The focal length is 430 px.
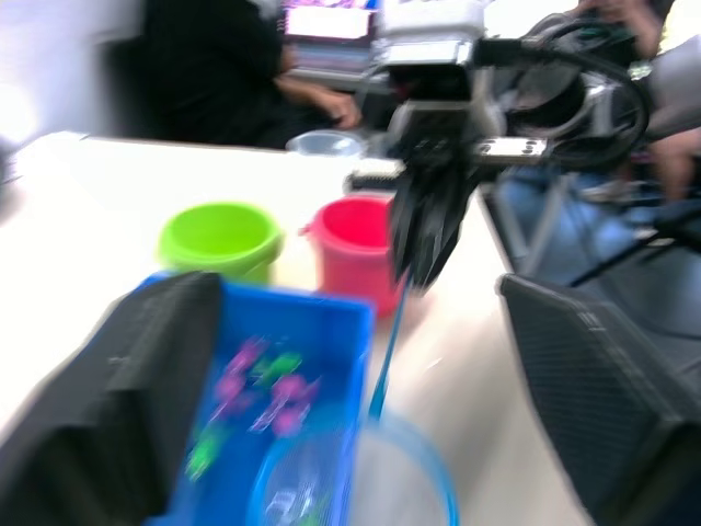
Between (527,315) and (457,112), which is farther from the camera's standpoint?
(457,112)

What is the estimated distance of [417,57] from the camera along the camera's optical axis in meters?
0.207

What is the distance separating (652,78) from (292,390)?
15.23 inches

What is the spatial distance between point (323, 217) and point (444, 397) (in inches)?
8.11

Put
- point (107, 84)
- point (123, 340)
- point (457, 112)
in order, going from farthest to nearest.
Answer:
point (107, 84) > point (457, 112) > point (123, 340)

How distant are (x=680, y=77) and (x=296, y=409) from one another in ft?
1.299

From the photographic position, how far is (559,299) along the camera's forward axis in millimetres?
74

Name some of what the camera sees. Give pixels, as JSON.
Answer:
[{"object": "green bucket", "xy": [219, 240]}, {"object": "clear cup", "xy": [323, 143]}, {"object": "seated person", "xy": [253, 66]}]

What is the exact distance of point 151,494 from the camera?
0.062 m

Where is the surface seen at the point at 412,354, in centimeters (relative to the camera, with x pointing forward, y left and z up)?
(41.6, -6.2, -9.0)

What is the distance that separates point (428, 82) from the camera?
0.222m

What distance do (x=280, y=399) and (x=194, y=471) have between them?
3.19 inches

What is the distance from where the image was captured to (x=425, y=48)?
8.18 inches

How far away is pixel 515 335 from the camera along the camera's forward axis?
91mm

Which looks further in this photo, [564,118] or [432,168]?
[564,118]

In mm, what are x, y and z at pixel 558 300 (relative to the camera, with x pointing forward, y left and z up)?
(74, -37, -7)

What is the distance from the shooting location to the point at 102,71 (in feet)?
2.929

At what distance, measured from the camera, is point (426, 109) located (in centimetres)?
23.8
